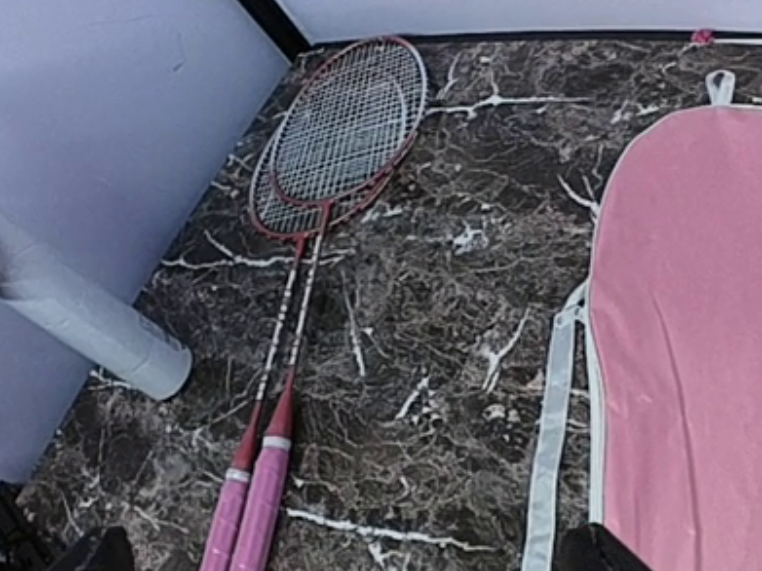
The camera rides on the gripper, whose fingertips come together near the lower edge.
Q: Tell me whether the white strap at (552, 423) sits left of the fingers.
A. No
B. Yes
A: A
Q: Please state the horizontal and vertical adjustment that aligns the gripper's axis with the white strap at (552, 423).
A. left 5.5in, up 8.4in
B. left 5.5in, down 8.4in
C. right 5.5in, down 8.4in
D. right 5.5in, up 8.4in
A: C
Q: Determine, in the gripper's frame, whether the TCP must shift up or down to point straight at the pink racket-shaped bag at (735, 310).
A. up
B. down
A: B
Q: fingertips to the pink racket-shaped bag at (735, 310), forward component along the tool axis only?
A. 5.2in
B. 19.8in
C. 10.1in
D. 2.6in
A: C
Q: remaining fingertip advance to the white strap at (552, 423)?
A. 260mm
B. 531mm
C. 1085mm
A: A
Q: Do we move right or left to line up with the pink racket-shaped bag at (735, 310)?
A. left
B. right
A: B
